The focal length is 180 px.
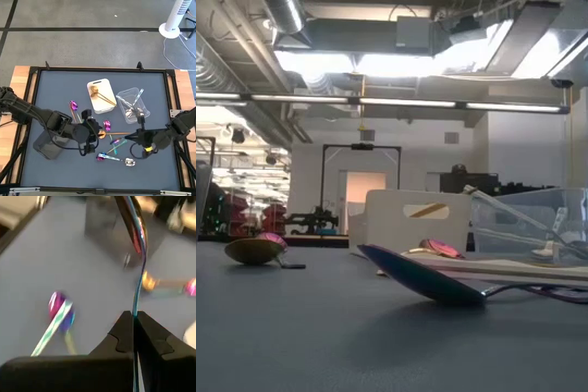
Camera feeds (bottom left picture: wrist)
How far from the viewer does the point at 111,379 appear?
0.04m

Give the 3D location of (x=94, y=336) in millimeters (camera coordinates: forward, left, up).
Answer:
(319, 5, -77)

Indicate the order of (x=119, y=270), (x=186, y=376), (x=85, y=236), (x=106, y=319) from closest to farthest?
(x=186, y=376) → (x=106, y=319) → (x=119, y=270) → (x=85, y=236)

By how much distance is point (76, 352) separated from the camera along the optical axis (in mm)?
296

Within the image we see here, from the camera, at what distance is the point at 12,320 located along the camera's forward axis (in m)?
0.31

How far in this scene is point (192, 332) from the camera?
1.056 ft

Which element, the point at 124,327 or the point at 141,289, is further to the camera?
the point at 141,289

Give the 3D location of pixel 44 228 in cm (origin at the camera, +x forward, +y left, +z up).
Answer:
(47.3, 13.8, 17.1)

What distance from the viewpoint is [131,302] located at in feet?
1.26

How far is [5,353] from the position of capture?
0.28m

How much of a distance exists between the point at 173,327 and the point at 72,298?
22.3 centimetres

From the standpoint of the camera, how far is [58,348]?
29.4 centimetres

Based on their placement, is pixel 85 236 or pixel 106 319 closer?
pixel 106 319

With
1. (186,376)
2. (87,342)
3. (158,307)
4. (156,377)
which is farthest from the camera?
(158,307)

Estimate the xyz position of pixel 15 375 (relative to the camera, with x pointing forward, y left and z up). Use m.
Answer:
(0.036, 0.016, -0.016)

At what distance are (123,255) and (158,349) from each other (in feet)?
1.27

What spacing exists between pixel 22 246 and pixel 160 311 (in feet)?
1.12

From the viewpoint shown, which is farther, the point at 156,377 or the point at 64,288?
the point at 64,288

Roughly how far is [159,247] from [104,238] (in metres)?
0.20

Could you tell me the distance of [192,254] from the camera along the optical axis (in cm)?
56.3

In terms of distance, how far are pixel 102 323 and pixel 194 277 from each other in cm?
32.7

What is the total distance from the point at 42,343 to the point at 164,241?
19.20 inches

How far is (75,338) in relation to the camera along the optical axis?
12.20 inches
